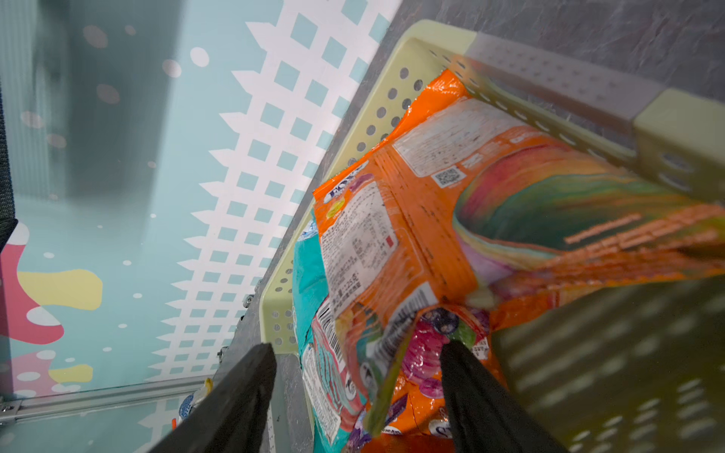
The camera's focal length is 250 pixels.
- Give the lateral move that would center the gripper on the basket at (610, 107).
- right by 7.9 cm
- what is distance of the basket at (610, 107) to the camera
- about 8.0 cm
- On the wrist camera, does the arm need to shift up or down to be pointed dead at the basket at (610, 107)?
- up
